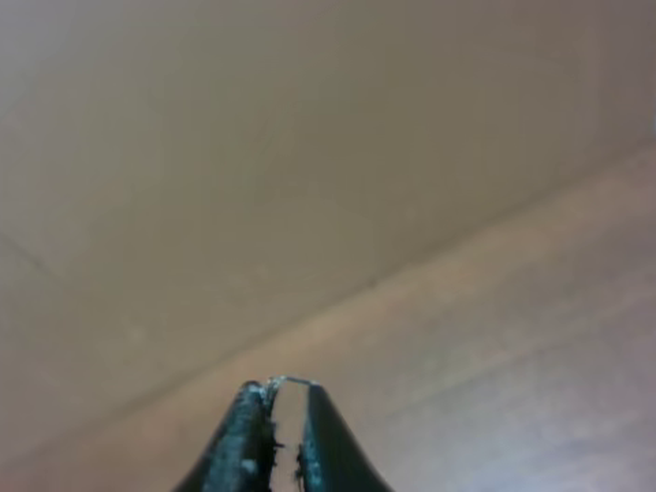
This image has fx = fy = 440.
1. Find the real distance, not the image one, between the point at (62,77) and the point at (130,394).
(1) 97.8 cm
(2) 44.8 cm
(3) 20.6 cm
2
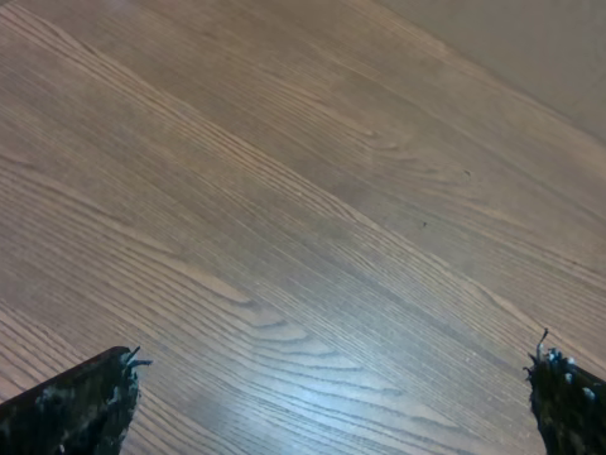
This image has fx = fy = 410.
2. Find the real distance, not the image one, between the point at (562,291) and the point at (369,285).
(1) 26.5 cm
(2) 49.5 cm
1
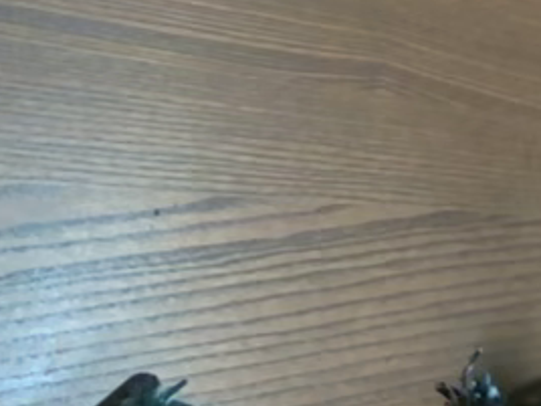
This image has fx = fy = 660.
3. Find the real distance, not the image one, between the point at (17,104) and the point at (523,285).
(1) 19.8 cm
(2) 94.7 cm
(3) 33.4 cm
(4) 56.2 cm
3
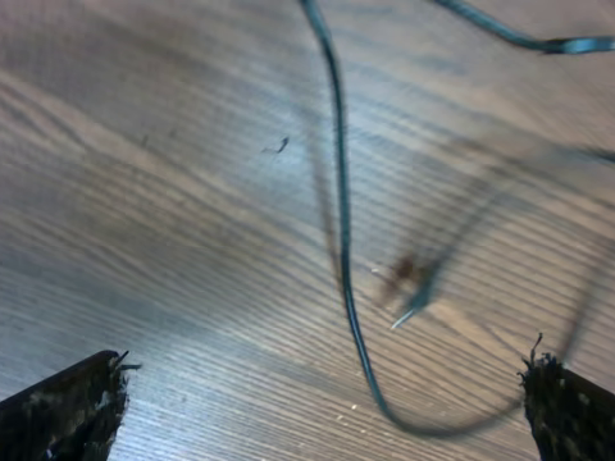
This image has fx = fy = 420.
4. Find the real distance, not the image one, between the point at (341,442) and the point at (203,405).
(1) 21.3 cm
(2) 9.0 cm
(3) 13.8 cm
(4) 5.8 cm
2
